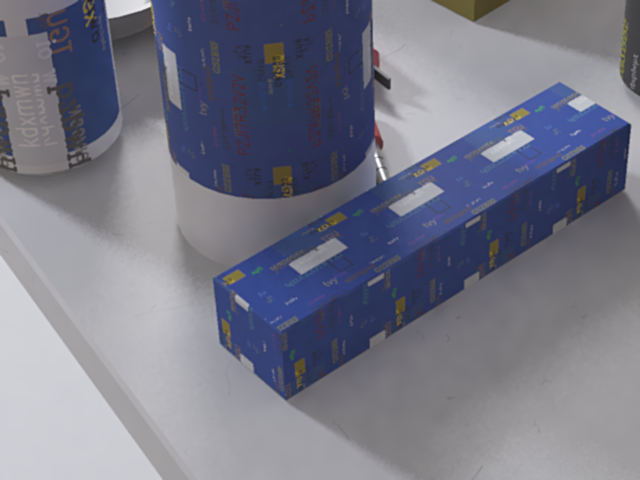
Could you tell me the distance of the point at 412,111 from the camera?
0.793 m

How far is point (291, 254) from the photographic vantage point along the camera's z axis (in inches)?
26.12

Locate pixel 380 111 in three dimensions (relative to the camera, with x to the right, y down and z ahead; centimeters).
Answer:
(2.8, -6.0, 79.4)

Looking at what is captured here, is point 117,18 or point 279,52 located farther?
point 117,18

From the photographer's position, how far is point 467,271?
27.26 inches

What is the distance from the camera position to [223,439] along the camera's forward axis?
2.103ft

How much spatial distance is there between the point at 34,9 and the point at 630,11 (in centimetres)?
26.8

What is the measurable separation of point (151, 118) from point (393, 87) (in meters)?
0.116

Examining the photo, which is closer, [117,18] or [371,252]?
[371,252]

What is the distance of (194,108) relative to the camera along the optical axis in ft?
2.188

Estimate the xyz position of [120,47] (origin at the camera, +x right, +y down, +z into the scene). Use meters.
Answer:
(-0.099, -0.096, 0.842)

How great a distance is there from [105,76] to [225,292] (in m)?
0.148

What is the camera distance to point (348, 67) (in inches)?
26.06

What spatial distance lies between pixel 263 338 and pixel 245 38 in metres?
0.113

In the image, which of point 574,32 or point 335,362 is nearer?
point 335,362

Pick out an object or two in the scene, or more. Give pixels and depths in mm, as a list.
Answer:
- box (419, 238): 668 mm

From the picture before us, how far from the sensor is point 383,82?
0.799 metres

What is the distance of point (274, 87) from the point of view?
0.649 meters
